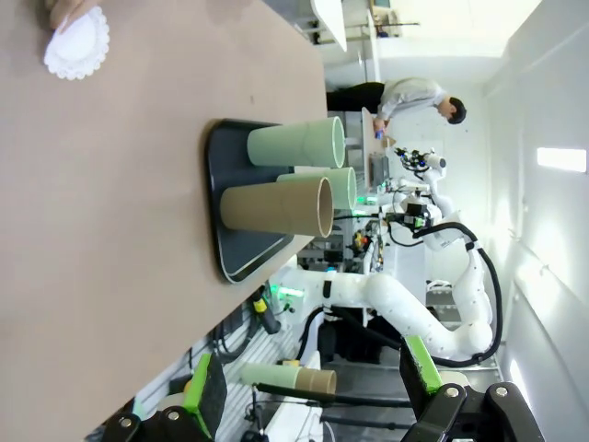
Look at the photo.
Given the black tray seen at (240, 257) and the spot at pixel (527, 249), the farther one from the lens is the spot at pixel (527, 249).
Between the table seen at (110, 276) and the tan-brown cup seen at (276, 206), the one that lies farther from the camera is the tan-brown cup.
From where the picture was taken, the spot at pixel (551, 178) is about 98.6 inches away.
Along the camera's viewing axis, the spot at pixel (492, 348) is 32.9 inches out.
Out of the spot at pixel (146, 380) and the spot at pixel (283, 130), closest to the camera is the spot at pixel (146, 380).
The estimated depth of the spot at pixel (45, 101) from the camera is 8.8 inches.
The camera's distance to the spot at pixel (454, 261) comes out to 171.4 inches.
